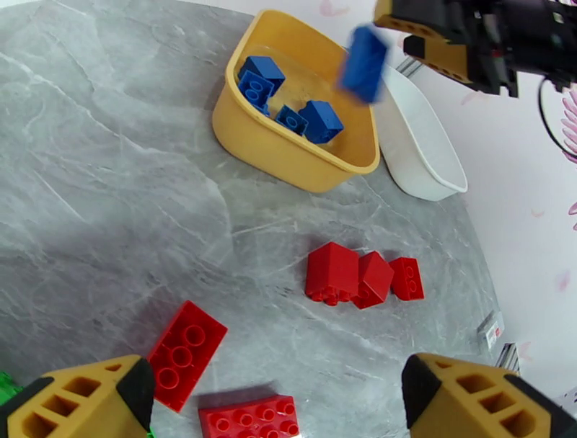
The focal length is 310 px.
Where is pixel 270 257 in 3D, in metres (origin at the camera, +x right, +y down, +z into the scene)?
(-0.007, 0.025, 0.245)

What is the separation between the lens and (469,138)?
1.866ft

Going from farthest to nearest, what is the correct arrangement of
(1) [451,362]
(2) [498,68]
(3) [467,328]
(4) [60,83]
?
1. (3) [467,328]
2. (4) [60,83]
3. (2) [498,68]
4. (1) [451,362]

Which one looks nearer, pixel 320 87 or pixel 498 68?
pixel 498 68

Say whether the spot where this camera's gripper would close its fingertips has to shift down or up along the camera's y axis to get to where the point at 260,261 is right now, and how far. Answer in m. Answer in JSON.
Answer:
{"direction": "up", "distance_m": 0.020}

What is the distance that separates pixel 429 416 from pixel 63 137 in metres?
0.276

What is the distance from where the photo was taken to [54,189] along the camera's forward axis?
168 mm

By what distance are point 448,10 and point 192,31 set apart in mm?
318

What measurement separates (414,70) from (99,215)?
0.751 metres

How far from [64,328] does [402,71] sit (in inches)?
32.06

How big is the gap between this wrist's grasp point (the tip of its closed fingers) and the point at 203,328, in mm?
98

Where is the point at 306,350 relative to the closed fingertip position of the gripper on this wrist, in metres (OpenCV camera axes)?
(0.019, 0.051, 0.137)

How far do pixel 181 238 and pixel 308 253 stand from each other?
4.41 inches

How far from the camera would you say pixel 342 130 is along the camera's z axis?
346 mm

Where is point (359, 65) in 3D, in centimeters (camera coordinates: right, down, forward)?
(5.8, -11.7, 19.3)

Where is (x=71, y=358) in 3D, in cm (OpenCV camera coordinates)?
(-12.7, 8.1, 13.6)

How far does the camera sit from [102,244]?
0.177 metres

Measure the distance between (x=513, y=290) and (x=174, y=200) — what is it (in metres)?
0.690

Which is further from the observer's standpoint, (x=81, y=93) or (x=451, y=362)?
(x=81, y=93)

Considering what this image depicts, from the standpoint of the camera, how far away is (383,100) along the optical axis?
15.61 inches

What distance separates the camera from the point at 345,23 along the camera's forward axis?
48.1 cm

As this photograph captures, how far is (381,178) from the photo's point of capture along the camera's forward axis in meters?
0.386

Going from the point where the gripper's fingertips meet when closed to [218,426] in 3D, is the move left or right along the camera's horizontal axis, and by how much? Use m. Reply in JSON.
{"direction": "left", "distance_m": 0.040}

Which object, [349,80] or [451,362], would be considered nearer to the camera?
[451,362]

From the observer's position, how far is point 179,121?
9.87 inches

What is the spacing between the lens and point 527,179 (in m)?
0.469

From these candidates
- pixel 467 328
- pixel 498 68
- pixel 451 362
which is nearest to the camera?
pixel 451 362
